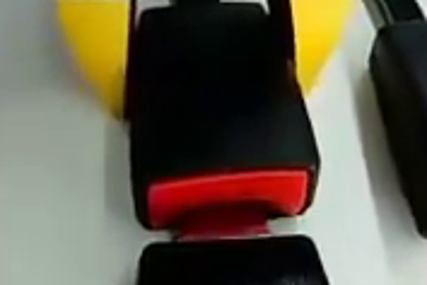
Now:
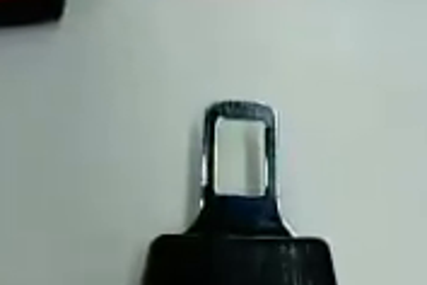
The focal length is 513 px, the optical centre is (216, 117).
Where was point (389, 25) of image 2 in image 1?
out of view
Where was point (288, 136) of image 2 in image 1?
out of view
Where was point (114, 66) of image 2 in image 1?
out of view
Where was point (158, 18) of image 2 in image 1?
out of view
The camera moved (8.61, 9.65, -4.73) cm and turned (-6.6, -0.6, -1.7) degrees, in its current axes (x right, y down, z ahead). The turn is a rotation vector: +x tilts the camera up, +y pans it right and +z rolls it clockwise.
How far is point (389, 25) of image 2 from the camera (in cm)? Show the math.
Same point in image 1: out of view, so can't triangulate
Depth: about 18.4 cm
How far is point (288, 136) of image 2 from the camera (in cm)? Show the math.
Same point in image 1: out of view, so can't triangulate
Depth: about 16.1 cm
